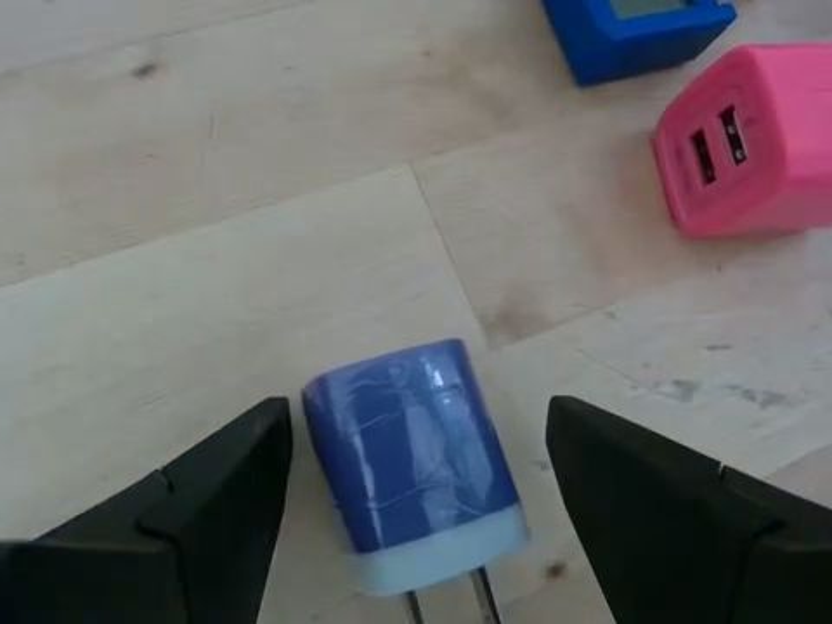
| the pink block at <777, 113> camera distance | 10.6 cm. |
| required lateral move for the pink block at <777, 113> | Right. |
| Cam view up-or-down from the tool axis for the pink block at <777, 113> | Up. |
